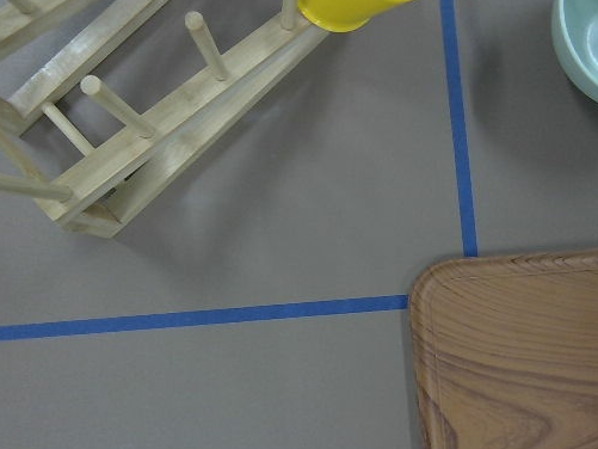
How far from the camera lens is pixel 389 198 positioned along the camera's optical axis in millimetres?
392

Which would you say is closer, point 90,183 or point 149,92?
point 90,183

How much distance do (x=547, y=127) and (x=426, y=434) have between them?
0.232 meters

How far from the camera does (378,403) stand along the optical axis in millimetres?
377

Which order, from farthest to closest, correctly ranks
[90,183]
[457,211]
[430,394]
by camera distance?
[457,211] → [430,394] → [90,183]

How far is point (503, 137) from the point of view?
396 mm

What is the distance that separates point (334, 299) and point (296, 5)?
0.630 ft

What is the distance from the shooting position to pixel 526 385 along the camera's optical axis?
36.6cm

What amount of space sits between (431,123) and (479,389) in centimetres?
18.7

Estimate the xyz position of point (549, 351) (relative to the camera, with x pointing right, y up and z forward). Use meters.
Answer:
(0.168, -0.086, 0.368)

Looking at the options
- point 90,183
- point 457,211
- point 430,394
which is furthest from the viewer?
point 457,211

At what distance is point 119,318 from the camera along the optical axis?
38.5cm

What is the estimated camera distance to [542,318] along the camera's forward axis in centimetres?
37.0

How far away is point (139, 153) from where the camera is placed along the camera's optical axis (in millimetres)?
307

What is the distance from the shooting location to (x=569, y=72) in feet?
1.162

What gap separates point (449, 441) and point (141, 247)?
0.245 m

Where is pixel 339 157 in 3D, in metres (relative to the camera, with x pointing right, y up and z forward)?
(0.029, 0.048, 0.395)

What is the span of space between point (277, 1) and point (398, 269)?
0.696ft

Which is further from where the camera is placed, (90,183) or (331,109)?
(331,109)

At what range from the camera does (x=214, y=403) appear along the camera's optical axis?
380mm

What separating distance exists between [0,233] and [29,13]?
158 mm

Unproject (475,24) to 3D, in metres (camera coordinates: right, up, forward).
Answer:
(0.130, 0.147, 0.403)
